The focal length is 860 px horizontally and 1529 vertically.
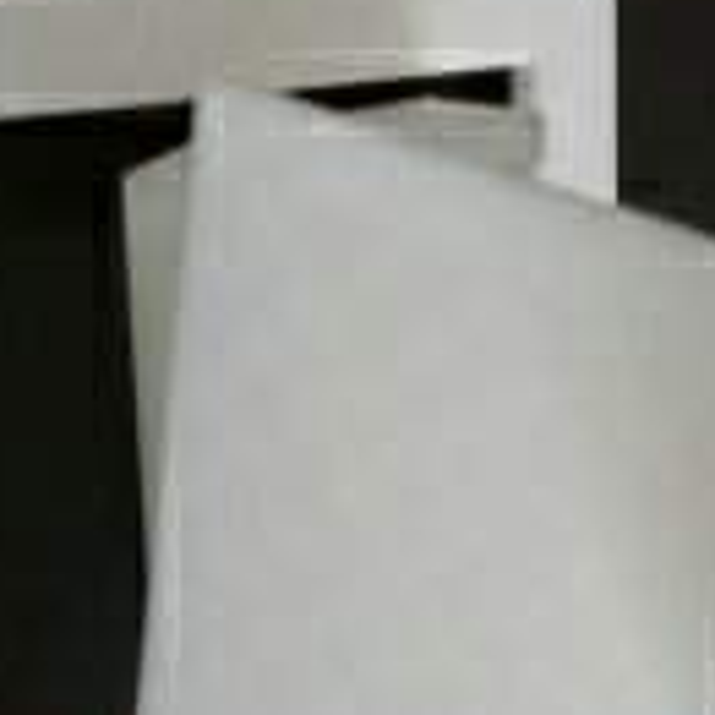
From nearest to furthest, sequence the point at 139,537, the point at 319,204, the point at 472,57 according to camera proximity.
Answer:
the point at 319,204 < the point at 472,57 < the point at 139,537

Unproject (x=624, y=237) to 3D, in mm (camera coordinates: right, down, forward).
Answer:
(26, -7, 86)

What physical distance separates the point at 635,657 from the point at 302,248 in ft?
0.136

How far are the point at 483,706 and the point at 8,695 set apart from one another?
0.697 feet

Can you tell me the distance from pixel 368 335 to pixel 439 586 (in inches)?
0.65

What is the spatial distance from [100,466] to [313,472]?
183 millimetres

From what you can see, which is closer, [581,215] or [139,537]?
[581,215]

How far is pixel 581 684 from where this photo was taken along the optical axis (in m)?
0.090

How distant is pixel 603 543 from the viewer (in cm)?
8.9

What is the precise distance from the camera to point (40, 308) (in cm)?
25.0

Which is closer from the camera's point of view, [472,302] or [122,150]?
[472,302]

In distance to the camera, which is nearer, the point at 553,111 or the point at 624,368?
the point at 624,368

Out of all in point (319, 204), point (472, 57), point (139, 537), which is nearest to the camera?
point (319, 204)

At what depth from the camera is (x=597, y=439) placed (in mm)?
88

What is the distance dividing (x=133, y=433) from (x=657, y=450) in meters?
0.193

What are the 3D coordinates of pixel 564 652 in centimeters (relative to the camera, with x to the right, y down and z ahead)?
(2.1, 1.7, 9.0)

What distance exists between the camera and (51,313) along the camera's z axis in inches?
9.86

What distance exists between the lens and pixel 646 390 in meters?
0.088

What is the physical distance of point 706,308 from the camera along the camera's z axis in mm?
87

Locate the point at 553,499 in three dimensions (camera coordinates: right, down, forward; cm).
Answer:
(2.0, 0.8, 8.8)

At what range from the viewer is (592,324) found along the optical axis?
0.087m

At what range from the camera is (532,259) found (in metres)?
0.086

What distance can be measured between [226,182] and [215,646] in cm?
2.7
